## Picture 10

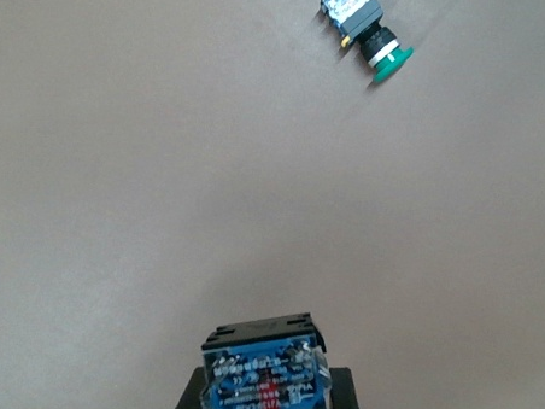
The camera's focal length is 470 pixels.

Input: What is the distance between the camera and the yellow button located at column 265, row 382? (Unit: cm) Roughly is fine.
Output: ~14 centimeters.
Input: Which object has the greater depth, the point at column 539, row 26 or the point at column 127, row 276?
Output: The point at column 127, row 276.
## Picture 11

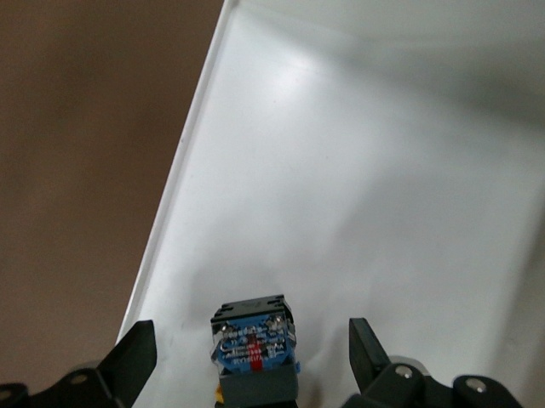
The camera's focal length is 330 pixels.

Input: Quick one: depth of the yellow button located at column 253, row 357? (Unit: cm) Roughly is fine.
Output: ~15 centimeters.
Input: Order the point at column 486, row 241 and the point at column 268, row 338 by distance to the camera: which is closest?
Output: The point at column 268, row 338.
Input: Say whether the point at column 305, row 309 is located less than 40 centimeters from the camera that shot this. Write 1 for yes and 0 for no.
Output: 1
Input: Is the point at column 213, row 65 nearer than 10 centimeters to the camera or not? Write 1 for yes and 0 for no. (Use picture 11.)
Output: 0
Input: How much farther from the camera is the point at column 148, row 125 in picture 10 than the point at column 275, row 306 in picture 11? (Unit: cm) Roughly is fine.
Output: 25 centimeters.
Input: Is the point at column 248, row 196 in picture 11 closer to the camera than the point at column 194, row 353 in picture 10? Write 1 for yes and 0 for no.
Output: 1
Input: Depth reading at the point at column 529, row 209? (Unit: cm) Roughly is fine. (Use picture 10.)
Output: ~40 centimeters.
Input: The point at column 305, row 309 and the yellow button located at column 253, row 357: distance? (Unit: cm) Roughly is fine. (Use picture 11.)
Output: ~6 centimeters.
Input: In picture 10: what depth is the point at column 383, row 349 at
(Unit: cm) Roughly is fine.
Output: ~43 centimeters.
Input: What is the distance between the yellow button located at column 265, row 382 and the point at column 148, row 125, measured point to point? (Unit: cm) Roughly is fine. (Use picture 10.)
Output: ~32 centimeters.
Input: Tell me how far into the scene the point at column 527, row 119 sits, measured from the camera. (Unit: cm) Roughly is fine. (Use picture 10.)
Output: ~39 centimeters.
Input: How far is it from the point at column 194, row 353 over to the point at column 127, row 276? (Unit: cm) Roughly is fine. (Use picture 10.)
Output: ~10 centimeters.
